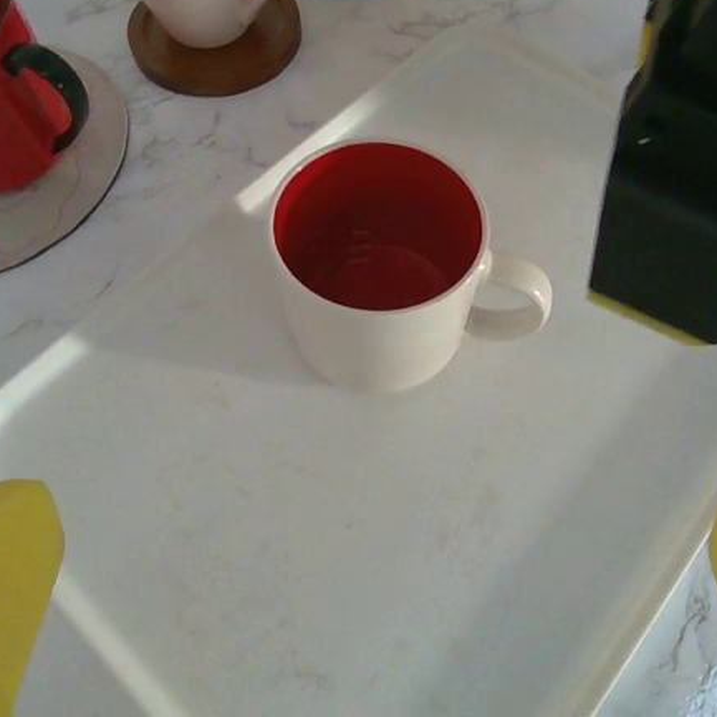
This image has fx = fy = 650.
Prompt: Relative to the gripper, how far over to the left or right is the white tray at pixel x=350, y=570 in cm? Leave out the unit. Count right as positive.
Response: -1.4

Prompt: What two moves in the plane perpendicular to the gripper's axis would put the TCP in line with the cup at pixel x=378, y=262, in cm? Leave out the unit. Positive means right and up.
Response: [-0.5, -6.3]

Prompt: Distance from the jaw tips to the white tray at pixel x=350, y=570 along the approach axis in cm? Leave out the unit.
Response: 10.9

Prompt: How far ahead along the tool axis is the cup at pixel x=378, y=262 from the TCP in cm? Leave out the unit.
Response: 22.5

